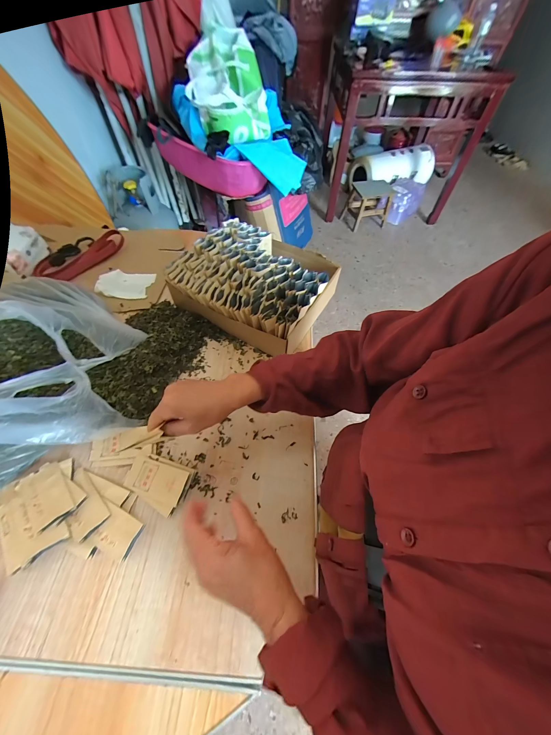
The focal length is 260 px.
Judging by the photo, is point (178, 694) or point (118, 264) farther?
point (118, 264)

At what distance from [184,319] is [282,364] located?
0.327m

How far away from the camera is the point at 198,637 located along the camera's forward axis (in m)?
0.337

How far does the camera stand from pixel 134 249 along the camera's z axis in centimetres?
76.2

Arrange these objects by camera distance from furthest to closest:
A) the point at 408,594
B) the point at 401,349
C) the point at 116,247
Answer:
the point at 116,247 → the point at 401,349 → the point at 408,594

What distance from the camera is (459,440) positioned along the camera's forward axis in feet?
0.589

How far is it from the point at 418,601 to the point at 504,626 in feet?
0.153

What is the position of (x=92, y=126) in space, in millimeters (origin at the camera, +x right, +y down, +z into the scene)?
(-885, -1164, 1256)

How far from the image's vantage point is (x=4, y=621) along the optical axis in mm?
342

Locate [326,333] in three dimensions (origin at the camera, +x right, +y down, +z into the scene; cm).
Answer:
(31.6, -21.1, 159.7)

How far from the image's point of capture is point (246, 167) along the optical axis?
985mm

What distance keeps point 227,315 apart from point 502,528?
48.3 centimetres

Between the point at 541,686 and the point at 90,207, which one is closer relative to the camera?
the point at 541,686

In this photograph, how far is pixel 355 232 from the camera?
218.8 cm

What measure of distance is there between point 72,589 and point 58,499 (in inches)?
4.85

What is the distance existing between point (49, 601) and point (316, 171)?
156.6 cm

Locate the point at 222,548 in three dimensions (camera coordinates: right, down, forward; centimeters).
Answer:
(-5.2, 17.6, 25.2)

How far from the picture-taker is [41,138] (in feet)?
2.666

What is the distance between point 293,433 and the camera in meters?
0.483

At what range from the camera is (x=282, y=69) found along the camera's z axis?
1.952 meters

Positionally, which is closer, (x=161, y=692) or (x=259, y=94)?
(x=161, y=692)

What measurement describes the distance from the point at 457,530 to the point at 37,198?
48.82 inches

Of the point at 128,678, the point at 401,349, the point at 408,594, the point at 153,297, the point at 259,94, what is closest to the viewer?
the point at 408,594
